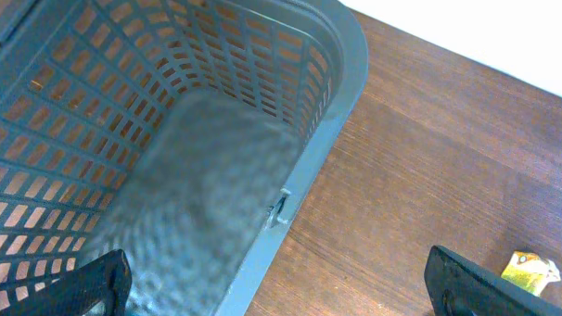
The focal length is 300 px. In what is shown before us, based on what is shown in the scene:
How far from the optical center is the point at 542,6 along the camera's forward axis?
1.293 feet

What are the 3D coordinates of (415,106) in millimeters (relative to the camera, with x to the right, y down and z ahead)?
(225, -87, 505)

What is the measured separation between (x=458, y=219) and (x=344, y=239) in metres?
0.175

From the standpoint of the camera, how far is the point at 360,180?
18.91 inches

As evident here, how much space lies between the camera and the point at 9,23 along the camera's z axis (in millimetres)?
238

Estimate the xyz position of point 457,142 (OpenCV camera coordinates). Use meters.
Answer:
(0.285, -0.025, 0.483)

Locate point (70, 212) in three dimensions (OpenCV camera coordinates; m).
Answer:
(-0.287, 0.074, 0.405)

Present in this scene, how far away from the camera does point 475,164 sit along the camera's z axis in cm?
47.1

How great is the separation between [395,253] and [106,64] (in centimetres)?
45.3

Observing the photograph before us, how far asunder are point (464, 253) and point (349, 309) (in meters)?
0.188

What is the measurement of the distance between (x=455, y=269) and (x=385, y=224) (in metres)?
0.402

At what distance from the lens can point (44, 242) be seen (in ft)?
1.210

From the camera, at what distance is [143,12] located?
1.071 feet

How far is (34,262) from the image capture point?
36.2cm

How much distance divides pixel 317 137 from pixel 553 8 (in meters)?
0.421

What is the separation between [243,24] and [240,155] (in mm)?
221

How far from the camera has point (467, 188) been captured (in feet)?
1.518

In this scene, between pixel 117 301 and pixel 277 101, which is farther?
pixel 277 101

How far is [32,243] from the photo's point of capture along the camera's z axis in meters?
0.367

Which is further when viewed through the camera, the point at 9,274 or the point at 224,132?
the point at 224,132

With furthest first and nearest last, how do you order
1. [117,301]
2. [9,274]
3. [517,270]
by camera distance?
1. [517,270]
2. [9,274]
3. [117,301]

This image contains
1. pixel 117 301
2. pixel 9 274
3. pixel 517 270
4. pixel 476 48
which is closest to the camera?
pixel 117 301
